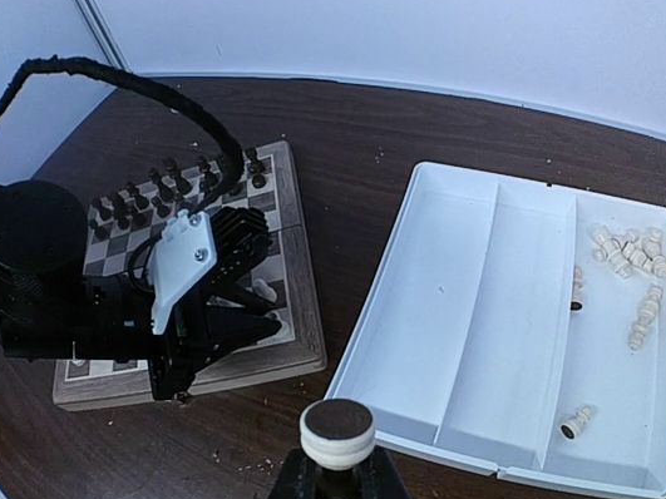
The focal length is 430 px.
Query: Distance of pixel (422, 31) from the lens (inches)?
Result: 20.3
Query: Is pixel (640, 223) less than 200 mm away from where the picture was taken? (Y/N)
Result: N.
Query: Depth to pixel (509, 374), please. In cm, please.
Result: 31.7
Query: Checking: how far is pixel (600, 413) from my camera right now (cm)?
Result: 27.8
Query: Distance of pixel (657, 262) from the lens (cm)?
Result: 31.6
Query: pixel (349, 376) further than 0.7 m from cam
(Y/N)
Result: N.
